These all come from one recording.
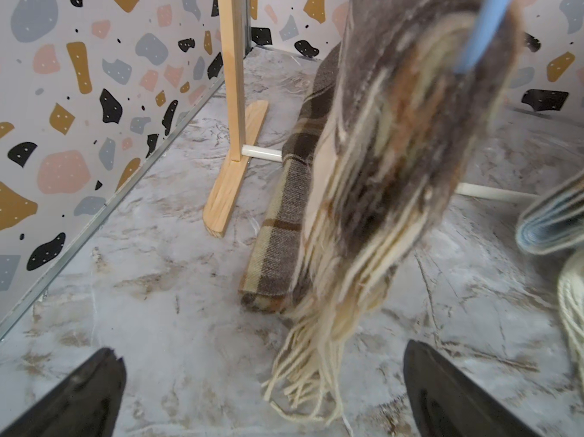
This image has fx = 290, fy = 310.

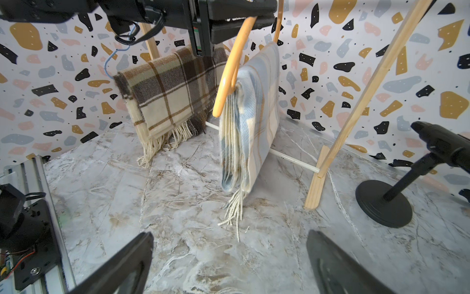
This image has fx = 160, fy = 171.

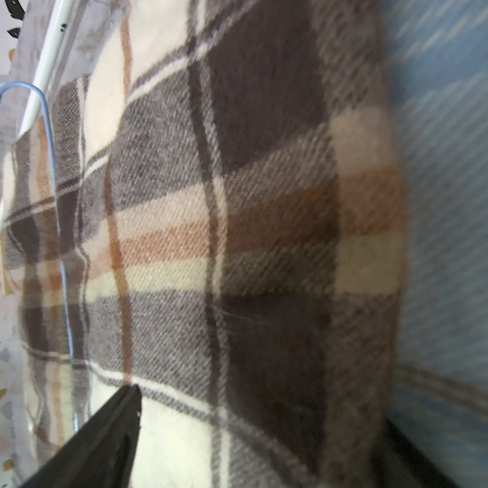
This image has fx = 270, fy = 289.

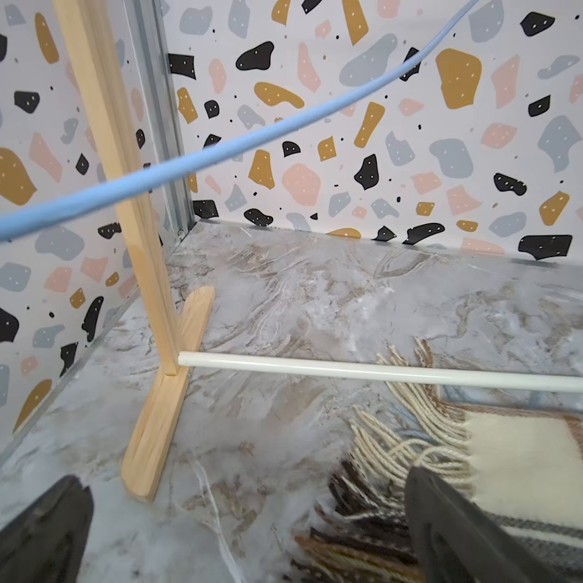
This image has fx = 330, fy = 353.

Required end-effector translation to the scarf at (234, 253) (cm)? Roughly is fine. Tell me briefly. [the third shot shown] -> Estimate: 0cm to the left, 4cm up and 2cm forward.
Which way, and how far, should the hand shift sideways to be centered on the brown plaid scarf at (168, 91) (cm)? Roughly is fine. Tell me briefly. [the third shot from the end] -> Best guess: 18cm to the left.
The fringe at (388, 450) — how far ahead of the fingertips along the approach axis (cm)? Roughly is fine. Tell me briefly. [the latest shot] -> About 11cm.
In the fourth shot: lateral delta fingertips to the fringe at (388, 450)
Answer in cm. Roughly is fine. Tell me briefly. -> It's 11cm to the right.
